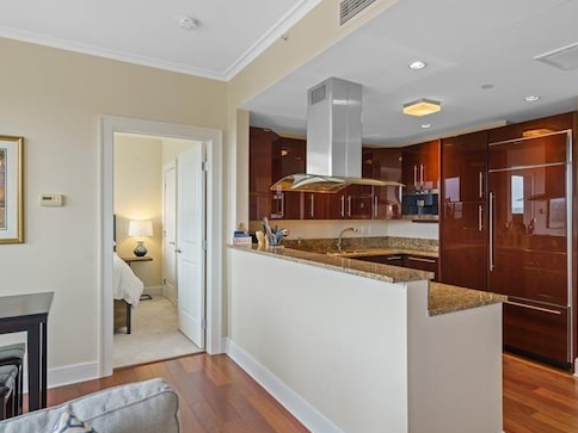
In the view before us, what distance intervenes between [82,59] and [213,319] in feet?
8.45

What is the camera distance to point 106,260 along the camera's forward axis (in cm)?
334

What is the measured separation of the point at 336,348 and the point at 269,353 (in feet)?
3.07

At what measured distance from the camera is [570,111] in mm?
3586

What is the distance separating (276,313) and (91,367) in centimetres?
167

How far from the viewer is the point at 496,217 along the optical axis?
388 cm

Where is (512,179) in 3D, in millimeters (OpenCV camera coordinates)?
(2204, -364, 3728)

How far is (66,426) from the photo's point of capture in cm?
97

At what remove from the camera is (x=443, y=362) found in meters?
1.96

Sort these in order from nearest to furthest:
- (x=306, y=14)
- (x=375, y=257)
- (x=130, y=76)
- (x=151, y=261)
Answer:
(x=306, y=14) < (x=130, y=76) < (x=375, y=257) < (x=151, y=261)

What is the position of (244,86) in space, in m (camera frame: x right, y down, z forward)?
(-0.40, -1.18, 3.53)

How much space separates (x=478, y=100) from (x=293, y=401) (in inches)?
116

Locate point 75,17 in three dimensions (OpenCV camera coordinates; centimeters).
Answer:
(-149, -140, 277)

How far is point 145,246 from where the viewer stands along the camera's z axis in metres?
6.67

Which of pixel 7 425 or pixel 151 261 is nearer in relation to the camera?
pixel 7 425

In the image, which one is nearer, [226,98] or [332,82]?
[332,82]

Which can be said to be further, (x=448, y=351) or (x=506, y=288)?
(x=506, y=288)

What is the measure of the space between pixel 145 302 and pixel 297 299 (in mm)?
4176

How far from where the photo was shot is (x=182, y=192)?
15.2 ft

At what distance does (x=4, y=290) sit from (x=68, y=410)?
2.42 m

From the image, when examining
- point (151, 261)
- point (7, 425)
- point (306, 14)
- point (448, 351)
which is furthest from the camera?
point (151, 261)

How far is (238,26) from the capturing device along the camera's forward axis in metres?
2.82

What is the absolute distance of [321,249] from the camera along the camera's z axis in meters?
5.37
